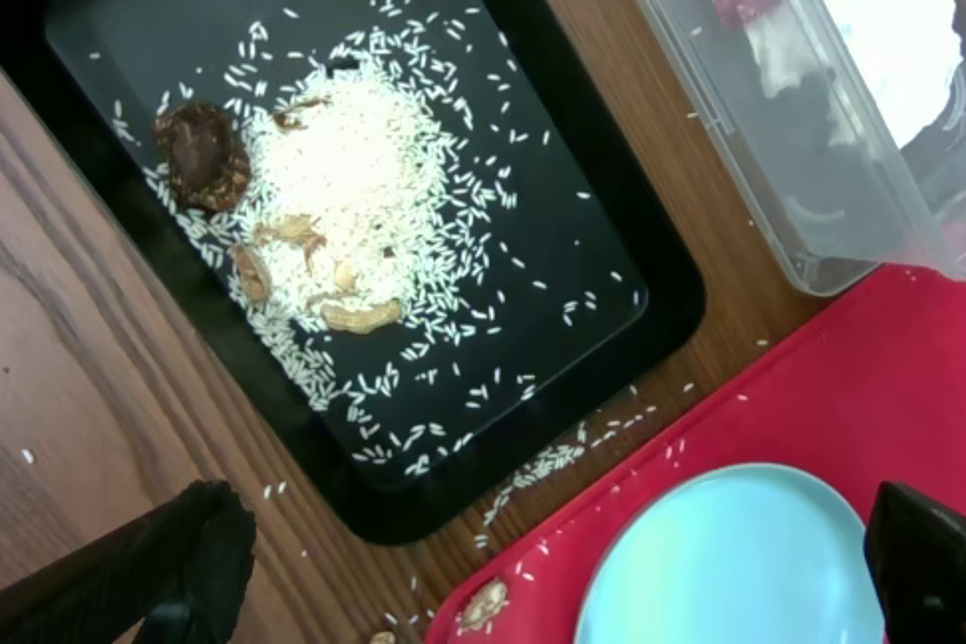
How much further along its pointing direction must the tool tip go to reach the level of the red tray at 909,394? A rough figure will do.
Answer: roughly 249 millimeters
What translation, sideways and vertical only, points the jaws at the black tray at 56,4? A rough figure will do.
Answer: 199 millimeters to the left, then 62 millimeters up
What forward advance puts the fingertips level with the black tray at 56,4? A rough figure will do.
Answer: roughly 205 millimeters
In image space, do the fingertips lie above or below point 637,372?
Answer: below
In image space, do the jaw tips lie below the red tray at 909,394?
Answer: yes
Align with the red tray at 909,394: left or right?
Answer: right
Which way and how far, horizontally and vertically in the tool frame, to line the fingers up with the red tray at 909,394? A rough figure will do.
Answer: 211 millimeters to the right, then 156 millimeters down
